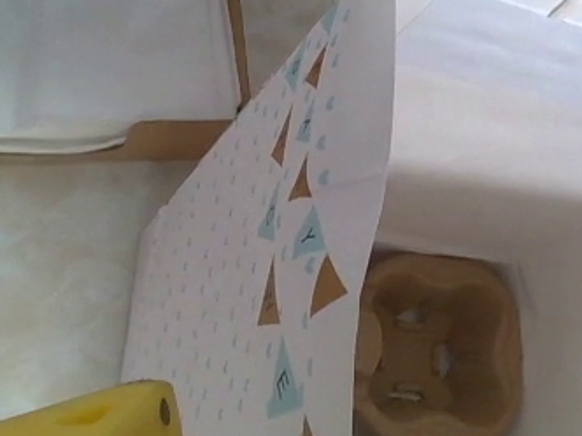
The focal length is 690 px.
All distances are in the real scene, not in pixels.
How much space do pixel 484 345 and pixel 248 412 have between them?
26.6 centimetres

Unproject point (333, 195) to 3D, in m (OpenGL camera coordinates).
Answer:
(0.009, 0.005, -0.146)

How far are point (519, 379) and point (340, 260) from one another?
296 mm

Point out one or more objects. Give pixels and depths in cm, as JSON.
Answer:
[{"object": "bag", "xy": [432, 354], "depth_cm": 42.5}]

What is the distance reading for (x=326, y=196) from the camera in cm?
14.8

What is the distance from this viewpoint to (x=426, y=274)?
0.39 m

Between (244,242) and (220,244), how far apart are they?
0.03 m

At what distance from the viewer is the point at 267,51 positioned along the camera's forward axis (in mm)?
449

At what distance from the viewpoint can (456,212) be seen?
339 millimetres

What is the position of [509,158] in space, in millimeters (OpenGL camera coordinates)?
(89, 24, -273)

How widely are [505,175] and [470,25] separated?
122 mm

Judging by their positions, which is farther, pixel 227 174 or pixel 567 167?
pixel 567 167

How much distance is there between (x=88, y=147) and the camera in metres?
0.36

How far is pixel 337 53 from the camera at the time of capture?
16.1cm

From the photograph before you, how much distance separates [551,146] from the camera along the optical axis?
0.26 m

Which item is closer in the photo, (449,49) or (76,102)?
(449,49)

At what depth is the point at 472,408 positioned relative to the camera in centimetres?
39.5

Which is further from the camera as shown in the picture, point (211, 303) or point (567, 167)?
point (567, 167)
